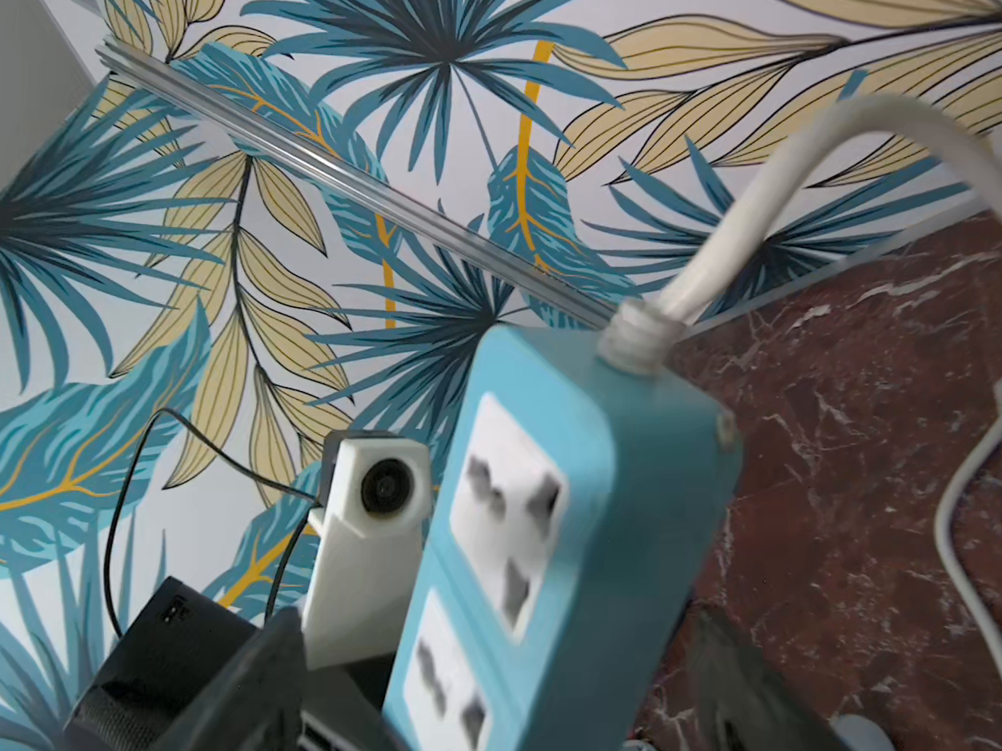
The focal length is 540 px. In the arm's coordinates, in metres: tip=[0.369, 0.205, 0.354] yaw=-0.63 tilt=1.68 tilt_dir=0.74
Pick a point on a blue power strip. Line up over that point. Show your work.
Blue power strip: pixel (595, 461)
Going straight down, the gripper lands at: (517, 642)
Error right in the picture ~ 0.037 m
Error up in the picture ~ -0.006 m, after correcting for the viewing angle (in raw pixels, the point is above the landing spot)
Picture right, in the arm's axes = (cos(yaw), sin(yaw)) = (cos(-0.63), sin(-0.63)) = (0.808, -0.589)
Picture up, in the arm's axes = (-sin(yaw), cos(yaw)) = (0.589, 0.808)
Move = error right * picture right + error up * picture up = 0.037 * (0.808, -0.589) + (-0.006) * (0.589, 0.808) = (0.026, -0.027) m
New position = tip + move = (0.369, 0.205) + (0.026, -0.027) = (0.395, 0.178) m
Distance to move = sqrt(0.026**2 + (-0.027)**2) = 0.037 m
Lined up to begin with (within 0.02 m)? 0.037 >= 0.02, so no
